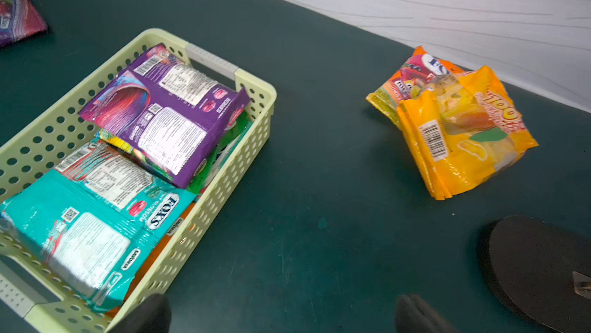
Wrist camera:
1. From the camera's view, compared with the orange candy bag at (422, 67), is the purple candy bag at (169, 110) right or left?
left
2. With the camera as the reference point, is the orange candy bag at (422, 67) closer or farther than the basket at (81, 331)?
farther
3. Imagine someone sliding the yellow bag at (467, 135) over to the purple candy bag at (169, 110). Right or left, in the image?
left
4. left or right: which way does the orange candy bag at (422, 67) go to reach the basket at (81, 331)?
left
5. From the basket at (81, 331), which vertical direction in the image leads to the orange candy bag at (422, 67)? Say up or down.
up
